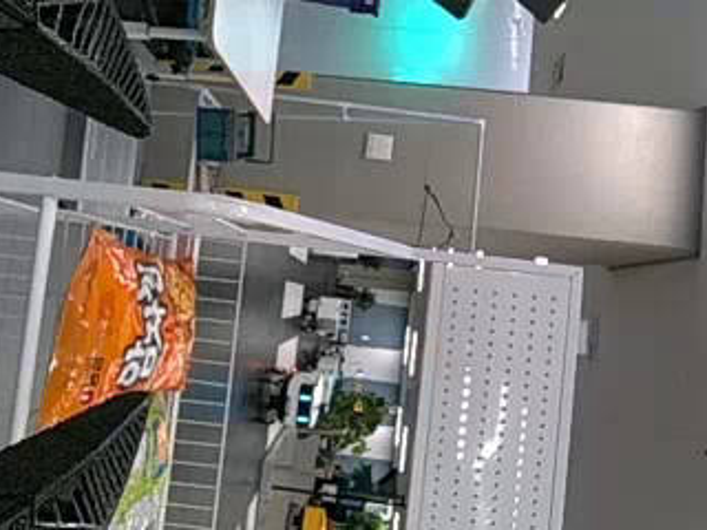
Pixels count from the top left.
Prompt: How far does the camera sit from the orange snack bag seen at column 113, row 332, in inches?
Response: The depth is 16.2 inches.

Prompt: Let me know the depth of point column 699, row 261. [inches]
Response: It's 86.3 inches away.

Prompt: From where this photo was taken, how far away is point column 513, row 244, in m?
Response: Its depth is about 2.490 meters.

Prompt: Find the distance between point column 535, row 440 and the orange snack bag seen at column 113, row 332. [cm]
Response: My estimate is 51.9 centimeters.

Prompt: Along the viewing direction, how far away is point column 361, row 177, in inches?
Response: Roughly 90.3 inches.

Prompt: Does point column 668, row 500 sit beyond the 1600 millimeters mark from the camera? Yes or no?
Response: Yes

